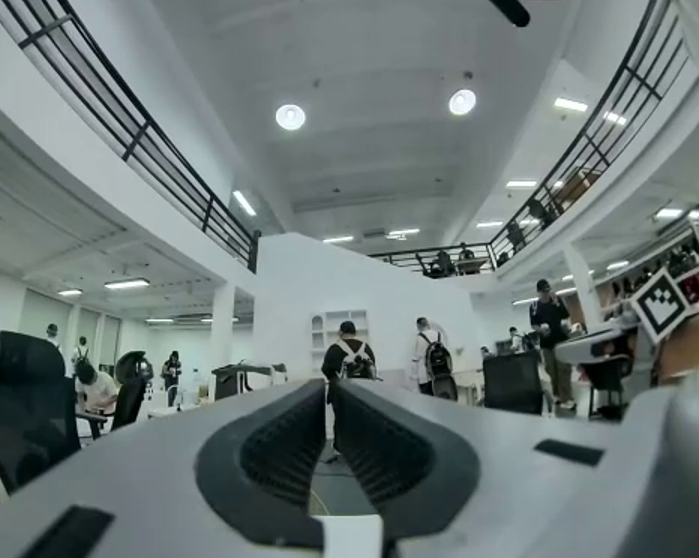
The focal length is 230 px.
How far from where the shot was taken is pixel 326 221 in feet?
26.98

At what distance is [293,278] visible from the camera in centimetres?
425.2

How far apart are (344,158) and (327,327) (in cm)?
455.1

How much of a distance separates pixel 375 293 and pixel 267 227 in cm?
502.2

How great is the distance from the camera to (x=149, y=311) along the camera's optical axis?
5262 mm

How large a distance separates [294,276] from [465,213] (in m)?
6.12

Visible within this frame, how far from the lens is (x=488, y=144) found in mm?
4785

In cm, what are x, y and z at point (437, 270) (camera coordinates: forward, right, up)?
(642.3, 255.8, 22.4)

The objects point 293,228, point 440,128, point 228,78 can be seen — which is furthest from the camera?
point 293,228

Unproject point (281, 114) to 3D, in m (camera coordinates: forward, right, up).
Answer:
(3.333, -1.177, 2.937)

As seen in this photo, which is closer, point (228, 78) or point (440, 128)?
point (228, 78)

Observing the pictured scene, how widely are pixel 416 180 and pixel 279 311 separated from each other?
5.64m

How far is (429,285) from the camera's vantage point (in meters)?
4.17

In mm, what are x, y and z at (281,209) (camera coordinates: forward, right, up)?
(6377, -2035, 2097)

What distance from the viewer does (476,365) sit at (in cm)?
365.0

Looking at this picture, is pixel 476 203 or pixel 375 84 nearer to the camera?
pixel 375 84

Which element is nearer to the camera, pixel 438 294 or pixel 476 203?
pixel 438 294

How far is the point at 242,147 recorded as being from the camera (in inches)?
157.83

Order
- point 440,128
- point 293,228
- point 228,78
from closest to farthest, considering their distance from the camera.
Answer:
point 228,78
point 440,128
point 293,228

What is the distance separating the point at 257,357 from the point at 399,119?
6.07m

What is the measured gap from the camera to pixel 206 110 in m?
2.91

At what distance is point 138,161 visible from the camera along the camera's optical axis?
173.6 cm

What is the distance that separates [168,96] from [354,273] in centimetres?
431.2
